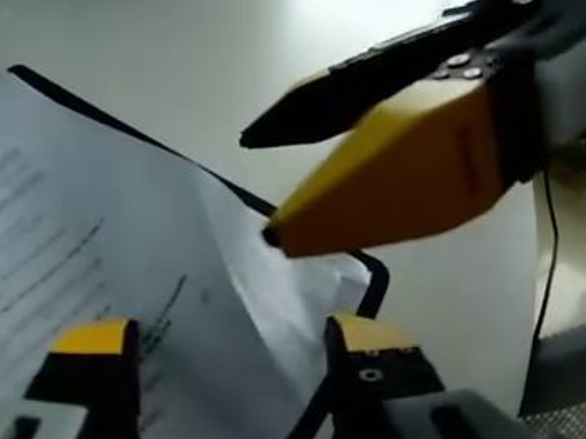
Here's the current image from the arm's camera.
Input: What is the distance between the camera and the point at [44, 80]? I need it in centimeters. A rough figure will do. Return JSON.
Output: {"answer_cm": 20}
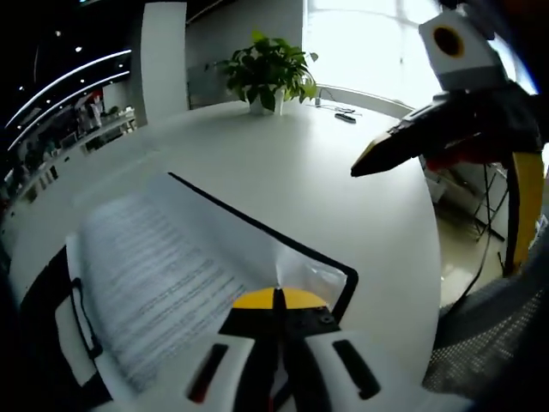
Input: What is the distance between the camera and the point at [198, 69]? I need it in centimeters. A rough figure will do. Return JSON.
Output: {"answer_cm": 233}
